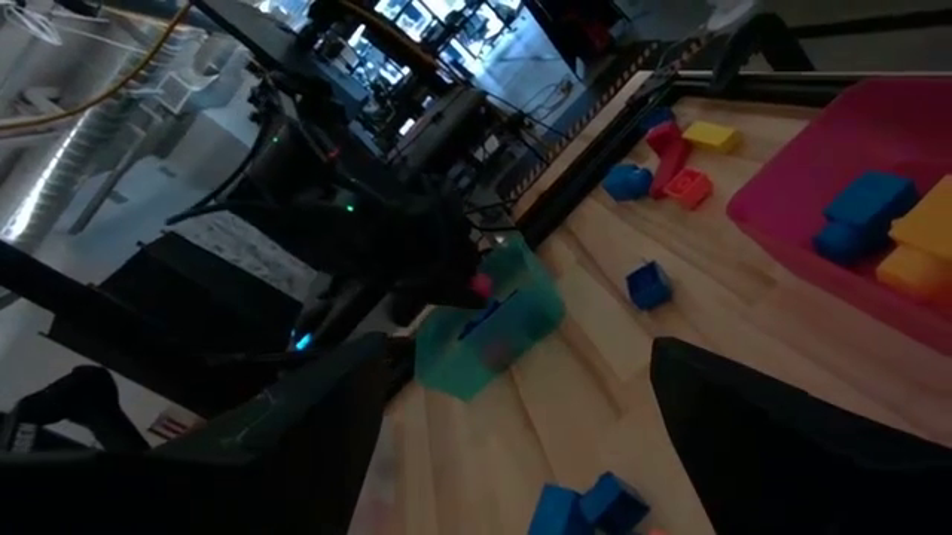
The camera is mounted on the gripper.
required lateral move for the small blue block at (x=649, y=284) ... Right.
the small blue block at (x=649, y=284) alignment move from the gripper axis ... 5.4 inches to the right and 4.1 inches down.
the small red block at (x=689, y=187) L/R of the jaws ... Right.
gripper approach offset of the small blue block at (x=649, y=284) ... 11.7 inches.
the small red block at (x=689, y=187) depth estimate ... 18.3 inches.
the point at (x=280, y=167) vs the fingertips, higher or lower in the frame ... Higher.
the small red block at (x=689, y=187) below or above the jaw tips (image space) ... Above.
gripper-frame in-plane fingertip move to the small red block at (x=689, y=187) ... 7.5 inches to the right and 1.3 inches down.
